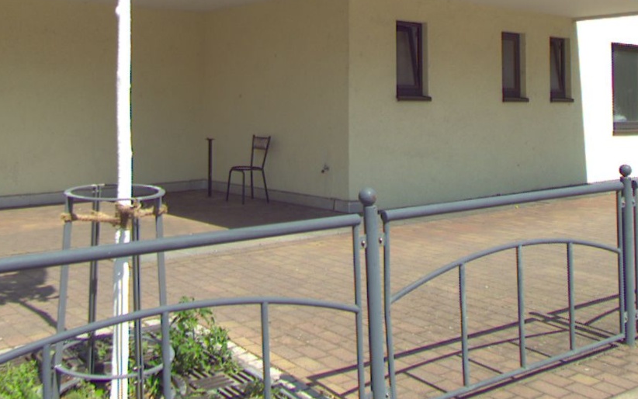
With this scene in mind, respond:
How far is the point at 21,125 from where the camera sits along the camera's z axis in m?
9.73

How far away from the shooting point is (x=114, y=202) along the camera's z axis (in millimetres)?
10156

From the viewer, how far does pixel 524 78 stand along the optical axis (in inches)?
471

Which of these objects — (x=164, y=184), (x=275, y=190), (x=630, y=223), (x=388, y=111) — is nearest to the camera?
(x=630, y=223)

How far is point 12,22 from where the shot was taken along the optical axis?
9529mm

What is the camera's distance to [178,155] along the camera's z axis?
1141 cm

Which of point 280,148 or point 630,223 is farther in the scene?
point 280,148

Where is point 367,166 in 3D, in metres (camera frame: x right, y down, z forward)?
(0.59, -0.40, 9.63)

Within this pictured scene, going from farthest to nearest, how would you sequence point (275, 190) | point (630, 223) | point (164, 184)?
1. point (164, 184)
2. point (275, 190)
3. point (630, 223)

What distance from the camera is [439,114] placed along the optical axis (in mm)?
10535

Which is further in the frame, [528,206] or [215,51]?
[215,51]

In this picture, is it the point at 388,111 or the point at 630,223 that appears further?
the point at 388,111

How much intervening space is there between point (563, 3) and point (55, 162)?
7.49 m

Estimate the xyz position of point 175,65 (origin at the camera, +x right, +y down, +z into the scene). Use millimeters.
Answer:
(-2146, -1910, 11230)

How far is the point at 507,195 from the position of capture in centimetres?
1129

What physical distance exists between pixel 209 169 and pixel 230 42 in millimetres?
1889

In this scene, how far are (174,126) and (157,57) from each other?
102cm

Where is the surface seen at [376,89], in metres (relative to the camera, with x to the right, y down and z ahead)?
(0.71, -1.32, 9.66)

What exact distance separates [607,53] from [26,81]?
9554mm

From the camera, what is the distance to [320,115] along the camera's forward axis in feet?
32.1

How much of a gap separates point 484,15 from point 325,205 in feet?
12.2

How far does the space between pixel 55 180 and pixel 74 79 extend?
1.33m

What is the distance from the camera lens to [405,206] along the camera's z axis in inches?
395
